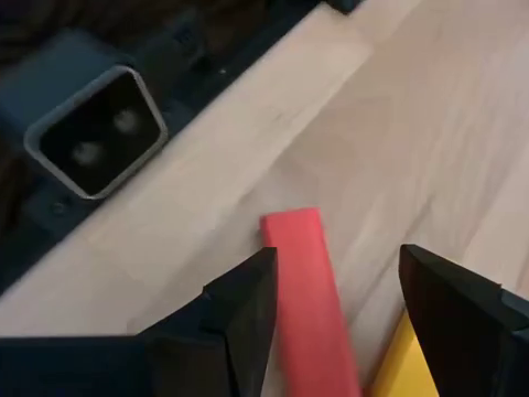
Q: To move the yellow block at 405,379 farther from the frame's centre, would a left or right pan of the camera help?
A: left
Q: If the picture were reflected across its vertical centre line, is the yellow block at 405,379 then to the left or right of the smooth red block at 311,326?
A: left
